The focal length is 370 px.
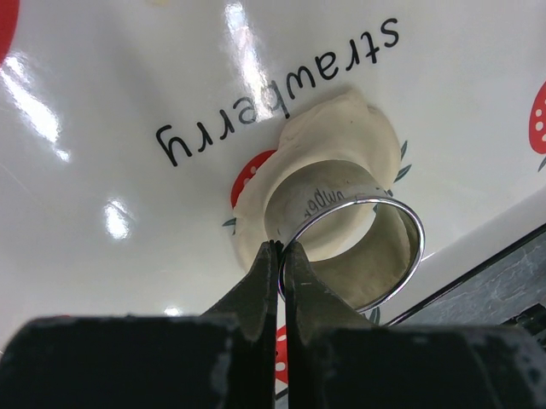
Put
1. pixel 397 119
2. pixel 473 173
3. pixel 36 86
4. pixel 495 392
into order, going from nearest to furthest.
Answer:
pixel 495 392, pixel 36 86, pixel 397 119, pixel 473 173

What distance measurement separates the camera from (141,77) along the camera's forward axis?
128 mm

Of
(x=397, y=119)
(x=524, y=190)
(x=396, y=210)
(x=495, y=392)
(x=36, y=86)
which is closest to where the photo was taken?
(x=495, y=392)

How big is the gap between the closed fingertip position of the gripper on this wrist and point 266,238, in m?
0.023

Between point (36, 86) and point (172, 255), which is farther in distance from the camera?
point (172, 255)

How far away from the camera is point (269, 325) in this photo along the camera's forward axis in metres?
0.075

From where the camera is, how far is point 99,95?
126 millimetres

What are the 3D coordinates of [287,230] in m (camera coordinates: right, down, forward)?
(0.005, 0.010, 0.137)

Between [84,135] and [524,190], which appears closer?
[84,135]

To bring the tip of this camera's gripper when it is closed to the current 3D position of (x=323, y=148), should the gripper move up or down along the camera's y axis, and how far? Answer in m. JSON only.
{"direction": "up", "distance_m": 0.043}

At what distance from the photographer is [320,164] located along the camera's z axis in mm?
157

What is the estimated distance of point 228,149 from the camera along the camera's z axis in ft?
0.494

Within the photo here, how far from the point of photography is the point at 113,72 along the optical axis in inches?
4.89

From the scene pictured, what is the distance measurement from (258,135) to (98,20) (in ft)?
0.218

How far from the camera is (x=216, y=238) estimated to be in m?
0.168

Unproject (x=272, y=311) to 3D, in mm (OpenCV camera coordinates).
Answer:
(0, 24, 84)

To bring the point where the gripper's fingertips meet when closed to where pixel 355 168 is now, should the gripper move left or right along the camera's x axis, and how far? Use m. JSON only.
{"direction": "right", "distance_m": 0.030}

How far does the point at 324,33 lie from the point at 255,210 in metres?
0.077

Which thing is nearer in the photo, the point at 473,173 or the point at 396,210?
the point at 396,210

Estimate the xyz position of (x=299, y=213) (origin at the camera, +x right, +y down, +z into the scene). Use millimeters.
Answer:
(10, 3, 134)

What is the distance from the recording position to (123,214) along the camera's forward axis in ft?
0.488

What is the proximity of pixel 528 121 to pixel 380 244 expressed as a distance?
0.396 feet

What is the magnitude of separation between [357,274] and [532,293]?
0.240 meters

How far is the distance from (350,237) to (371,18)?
0.094m

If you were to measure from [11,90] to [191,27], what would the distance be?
0.196 feet

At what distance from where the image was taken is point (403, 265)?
5.94 inches

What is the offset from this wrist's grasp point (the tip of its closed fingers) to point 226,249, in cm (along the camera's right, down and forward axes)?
(-2.6, 0.2, 2.4)
